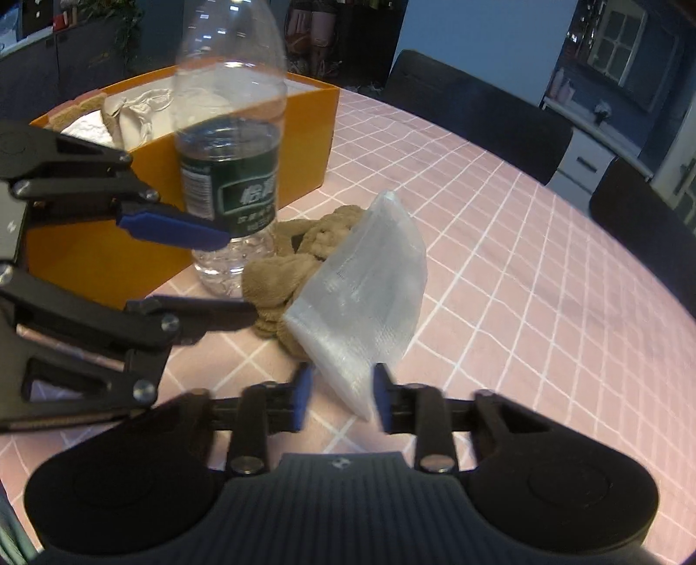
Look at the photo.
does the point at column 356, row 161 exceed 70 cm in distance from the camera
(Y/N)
N
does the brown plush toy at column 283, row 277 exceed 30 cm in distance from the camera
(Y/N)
N
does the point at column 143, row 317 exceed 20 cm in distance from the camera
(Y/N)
N
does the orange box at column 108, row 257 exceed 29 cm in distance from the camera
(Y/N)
N
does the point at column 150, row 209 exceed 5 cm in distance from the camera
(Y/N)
Y
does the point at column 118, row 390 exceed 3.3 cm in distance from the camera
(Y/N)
Y
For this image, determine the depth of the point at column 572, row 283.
32.9 cm
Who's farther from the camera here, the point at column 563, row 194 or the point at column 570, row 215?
the point at column 563, row 194
